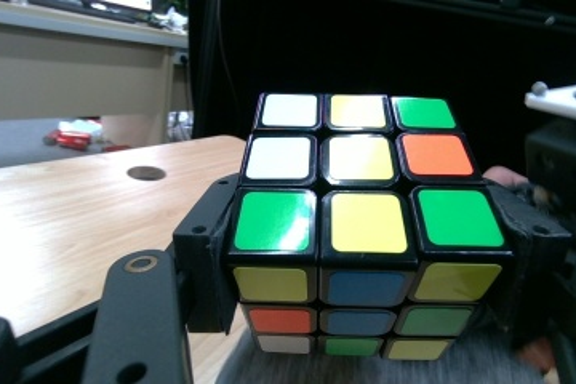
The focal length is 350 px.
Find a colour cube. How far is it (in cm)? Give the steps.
Pixel: (367, 255)
Edges: (231, 218), (503, 233)
Size in the image = √((503 - 231)² + (233 - 218)²) = 272 px
Real size ≈ 6.4 cm
Depth = focal length × real size / size in the image = 350 × 6.4 / 272 = 8.2 cm
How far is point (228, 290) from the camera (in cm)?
8.2
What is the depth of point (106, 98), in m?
1.592
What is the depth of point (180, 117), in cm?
200.6
